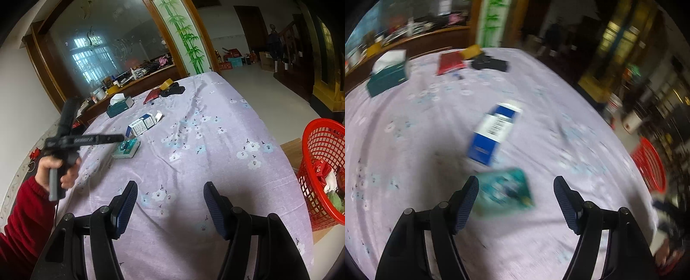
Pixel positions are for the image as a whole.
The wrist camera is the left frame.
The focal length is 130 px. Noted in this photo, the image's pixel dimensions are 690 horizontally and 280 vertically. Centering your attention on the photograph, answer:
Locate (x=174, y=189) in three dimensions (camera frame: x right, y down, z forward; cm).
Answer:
(0.8, 6.5, 20.5)

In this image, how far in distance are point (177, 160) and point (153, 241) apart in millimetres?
150

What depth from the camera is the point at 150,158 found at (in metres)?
0.290

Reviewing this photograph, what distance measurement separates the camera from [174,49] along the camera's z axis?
728mm

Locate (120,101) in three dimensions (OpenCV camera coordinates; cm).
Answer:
(-26.5, -25.2, 64.4)

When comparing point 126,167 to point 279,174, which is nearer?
point 279,174

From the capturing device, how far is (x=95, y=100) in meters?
1.052

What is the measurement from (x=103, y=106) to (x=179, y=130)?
101.7 centimetres

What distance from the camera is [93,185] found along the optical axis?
307 mm

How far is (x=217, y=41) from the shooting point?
278.9 centimetres

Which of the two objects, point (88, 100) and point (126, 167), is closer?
point (126, 167)

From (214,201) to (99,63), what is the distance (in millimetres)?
1383

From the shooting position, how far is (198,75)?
64.8 centimetres

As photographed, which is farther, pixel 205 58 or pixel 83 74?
pixel 83 74

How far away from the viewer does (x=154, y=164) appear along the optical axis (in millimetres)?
268

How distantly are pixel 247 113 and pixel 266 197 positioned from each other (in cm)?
20.2

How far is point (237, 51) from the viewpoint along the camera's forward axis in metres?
2.720
